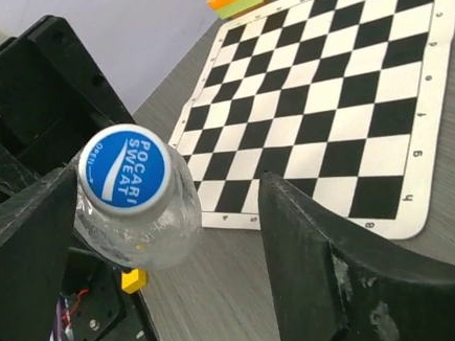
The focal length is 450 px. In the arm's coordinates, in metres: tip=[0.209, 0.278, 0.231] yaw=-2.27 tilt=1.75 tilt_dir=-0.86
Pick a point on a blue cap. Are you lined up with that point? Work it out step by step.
Blue cap: at (123, 167)
Going straight down, the gripper lands at: (164, 181)
Gap right in the picture: about -0.001 m
Gap up in the picture: about -0.008 m (measured in the arm's xy plane; from this camera angle, the point appears above the landing spot)
Picture right, in the arm's axes = (cos(yaw), sin(yaw)) = (cos(-2.27), sin(-2.27)) = (-0.644, -0.765)
Picture up, in the arm's axes = (-sin(yaw), cos(yaw)) = (0.765, -0.644)
Move = gap right * picture right + gap up * picture up = -0.001 * (-0.644, -0.765) + (-0.008) * (0.765, -0.644) = (-0.005, 0.006) m
Target = tip + move = (0.209, 0.278) + (-0.005, 0.006) = (0.204, 0.284) m
Distance to move = sqrt((-0.005)^2 + 0.006^2) = 0.008 m
Lined up (within 0.02 m)? 0.008 < 0.02, so yes
